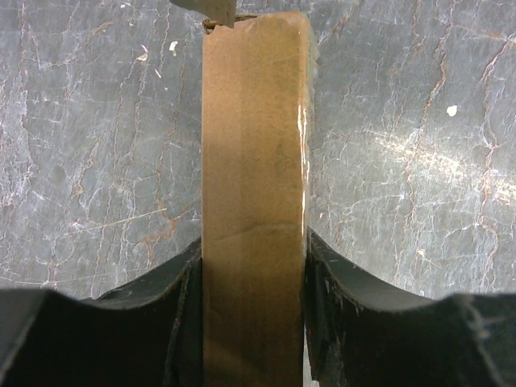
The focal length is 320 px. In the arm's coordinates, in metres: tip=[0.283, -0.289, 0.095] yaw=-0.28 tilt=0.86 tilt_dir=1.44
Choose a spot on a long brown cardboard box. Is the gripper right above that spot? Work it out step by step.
Long brown cardboard box: pixel (256, 64)
Going straight down, the gripper lands at: (258, 235)
Offset right in the picture ≈ 0.009 m
Offset up in the picture ≈ 0.061 m
Picture right, in the arm's axes = (cos(yaw), sin(yaw)) = (cos(-0.28), sin(-0.28)) = (0.961, -0.276)
Picture up, in the arm's axes = (-sin(yaw), cos(yaw)) = (0.276, 0.961)
Move = offset right · picture right + offset up · picture up = 0.009 · (0.961, -0.276) + 0.061 · (0.276, 0.961) = (0.025, 0.056) m
New position = tip + move = (0.283, -0.289) + (0.025, 0.056) = (0.308, -0.233) m
Length of the move = √(0.025² + 0.056²) = 0.061 m
Lined up (within 0.02 m)? 0.061 ≥ 0.02, so no
